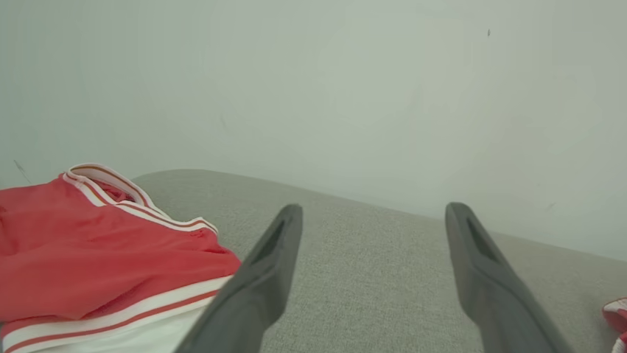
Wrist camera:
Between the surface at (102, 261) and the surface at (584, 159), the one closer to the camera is the surface at (102, 261).
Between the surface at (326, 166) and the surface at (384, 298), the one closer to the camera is the surface at (384, 298).
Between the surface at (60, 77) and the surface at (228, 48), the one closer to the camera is the surface at (228, 48).
